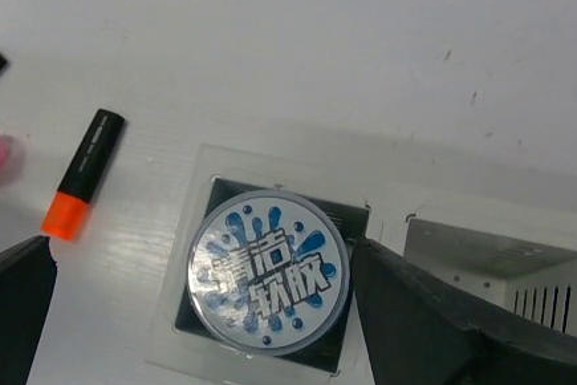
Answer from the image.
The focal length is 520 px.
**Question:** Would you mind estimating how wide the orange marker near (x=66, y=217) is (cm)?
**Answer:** Approx. 2.6 centimetres.

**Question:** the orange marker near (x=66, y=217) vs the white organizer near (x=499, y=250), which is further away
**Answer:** The orange marker.

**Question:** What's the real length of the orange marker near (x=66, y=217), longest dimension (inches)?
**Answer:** Approx. 4.0 inches.

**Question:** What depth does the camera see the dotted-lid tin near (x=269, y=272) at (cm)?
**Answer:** Approx. 20.0 centimetres.

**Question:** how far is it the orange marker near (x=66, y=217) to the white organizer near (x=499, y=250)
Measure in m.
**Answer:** Approx. 0.283 metres.

